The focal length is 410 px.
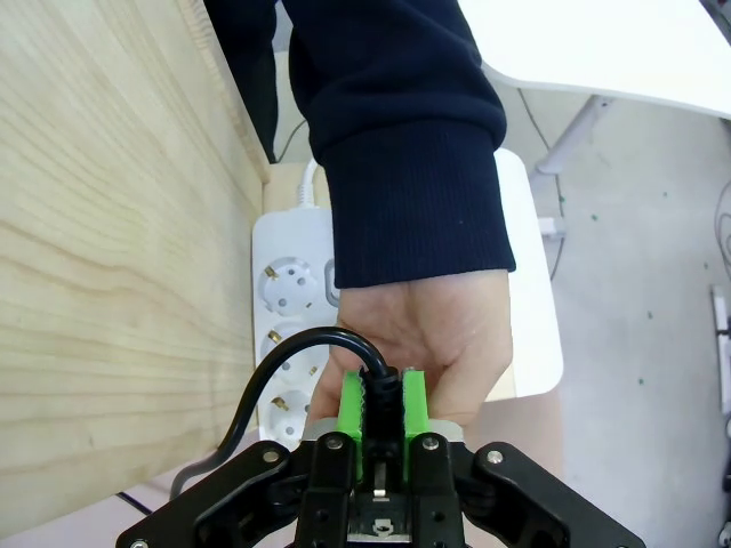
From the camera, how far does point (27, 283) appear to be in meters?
0.065

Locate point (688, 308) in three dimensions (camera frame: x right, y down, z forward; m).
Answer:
(1.248, 0.097, 1.257)

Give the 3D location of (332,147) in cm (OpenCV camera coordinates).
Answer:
(-1.5, -6.1, 17.8)

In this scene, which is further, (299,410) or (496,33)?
(496,33)

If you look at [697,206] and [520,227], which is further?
[697,206]

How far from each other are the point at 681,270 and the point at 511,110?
36.56 inches

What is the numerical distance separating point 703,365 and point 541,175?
1.127 m

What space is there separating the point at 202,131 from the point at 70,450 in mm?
154

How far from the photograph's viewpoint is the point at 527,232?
11.95 inches

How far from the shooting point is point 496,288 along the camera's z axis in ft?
0.537

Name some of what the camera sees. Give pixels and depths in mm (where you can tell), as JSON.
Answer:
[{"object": "cable", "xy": [262, 372]}, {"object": "white socket block", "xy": [286, 300], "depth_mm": 261}]

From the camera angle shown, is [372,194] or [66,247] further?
[372,194]

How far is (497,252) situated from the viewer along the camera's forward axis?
162 mm

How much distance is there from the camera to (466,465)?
9.8 centimetres

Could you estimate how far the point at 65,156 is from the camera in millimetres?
78

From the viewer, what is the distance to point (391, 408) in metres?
0.130

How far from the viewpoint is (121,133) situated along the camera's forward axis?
0.345 ft

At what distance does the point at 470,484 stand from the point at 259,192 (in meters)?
0.261
